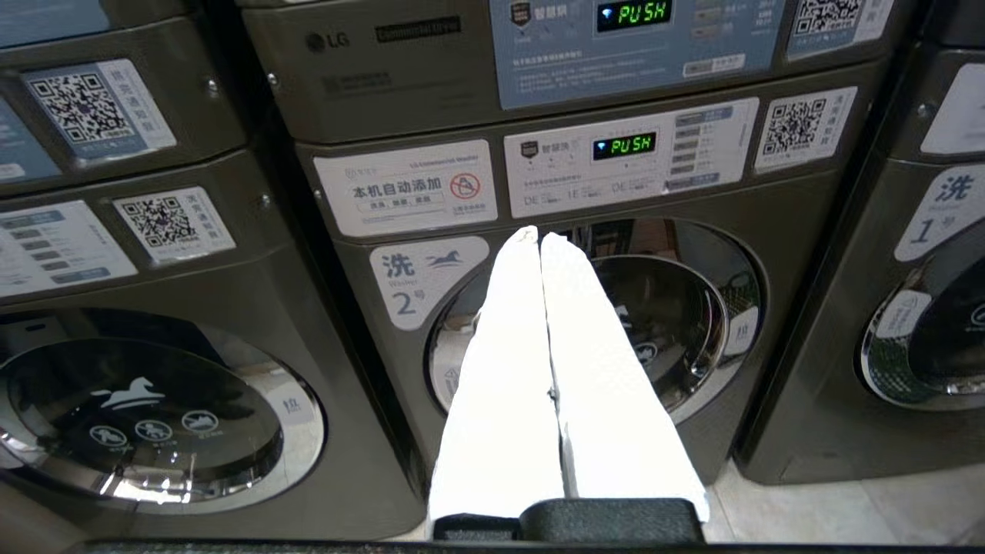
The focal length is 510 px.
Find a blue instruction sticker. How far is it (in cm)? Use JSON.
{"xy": [94, 98], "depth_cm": 46.8}
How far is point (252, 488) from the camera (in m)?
0.92
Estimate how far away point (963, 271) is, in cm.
72.8
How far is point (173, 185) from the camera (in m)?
0.54
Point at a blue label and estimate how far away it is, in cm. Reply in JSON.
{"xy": [582, 48], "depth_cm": 47.6}
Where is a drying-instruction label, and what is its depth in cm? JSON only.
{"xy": [412, 189], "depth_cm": 56.5}
